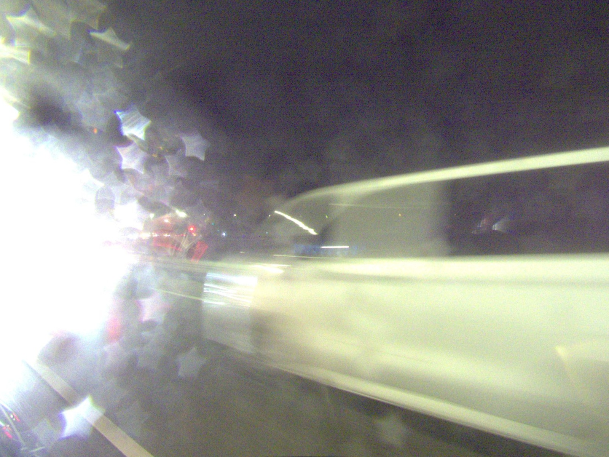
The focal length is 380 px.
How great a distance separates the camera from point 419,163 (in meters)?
2.71

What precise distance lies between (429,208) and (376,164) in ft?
1.59

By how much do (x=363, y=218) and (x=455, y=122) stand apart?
956 mm

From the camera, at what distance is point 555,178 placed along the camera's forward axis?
2119mm

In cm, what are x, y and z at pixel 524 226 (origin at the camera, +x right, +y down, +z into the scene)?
(122, -1, 210)

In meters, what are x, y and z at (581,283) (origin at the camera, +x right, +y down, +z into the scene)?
(1.45, 0.28, 1.97)

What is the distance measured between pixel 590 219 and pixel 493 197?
804mm

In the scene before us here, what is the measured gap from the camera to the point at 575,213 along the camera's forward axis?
2.05 meters

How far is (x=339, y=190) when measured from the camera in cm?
300

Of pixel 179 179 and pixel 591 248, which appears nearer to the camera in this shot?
pixel 591 248

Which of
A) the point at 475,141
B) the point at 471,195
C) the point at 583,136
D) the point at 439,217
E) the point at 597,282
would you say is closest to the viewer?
the point at 597,282

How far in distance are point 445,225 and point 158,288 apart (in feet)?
29.9

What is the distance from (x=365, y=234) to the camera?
297 cm

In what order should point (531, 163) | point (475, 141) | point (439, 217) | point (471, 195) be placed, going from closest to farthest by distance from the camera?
1. point (531, 163)
2. point (475, 141)
3. point (439, 217)
4. point (471, 195)

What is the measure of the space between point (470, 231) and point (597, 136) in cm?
82

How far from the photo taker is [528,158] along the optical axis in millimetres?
2320

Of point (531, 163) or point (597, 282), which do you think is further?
point (531, 163)

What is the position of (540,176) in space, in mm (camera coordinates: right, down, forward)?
(1411, -303, 2257)

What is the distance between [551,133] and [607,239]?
628mm

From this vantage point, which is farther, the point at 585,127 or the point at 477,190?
the point at 477,190

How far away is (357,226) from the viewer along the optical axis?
3060 mm

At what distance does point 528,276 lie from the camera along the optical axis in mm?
2151

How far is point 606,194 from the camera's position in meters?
1.94
